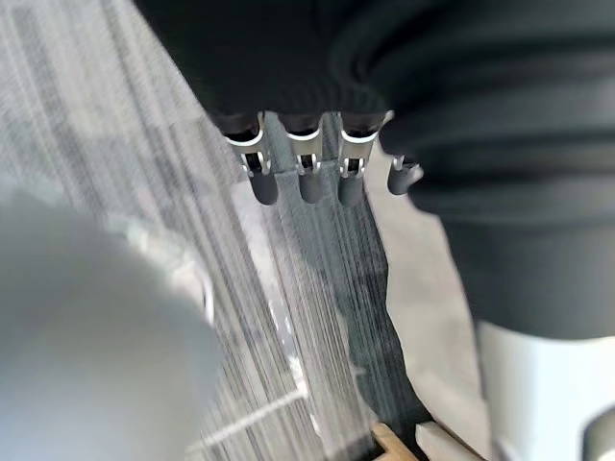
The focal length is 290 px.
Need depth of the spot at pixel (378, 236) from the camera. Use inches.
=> Depth: 23.8 inches.
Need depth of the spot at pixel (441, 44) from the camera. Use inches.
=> Depth: 1.9 inches.
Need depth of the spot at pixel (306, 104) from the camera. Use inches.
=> Depth: 3.3 inches.
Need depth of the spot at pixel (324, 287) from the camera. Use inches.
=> Depth: 22.6 inches.
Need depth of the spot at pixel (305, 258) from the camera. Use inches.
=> Depth: 21.7 inches.
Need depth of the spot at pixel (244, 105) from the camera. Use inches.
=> Depth: 3.4 inches.
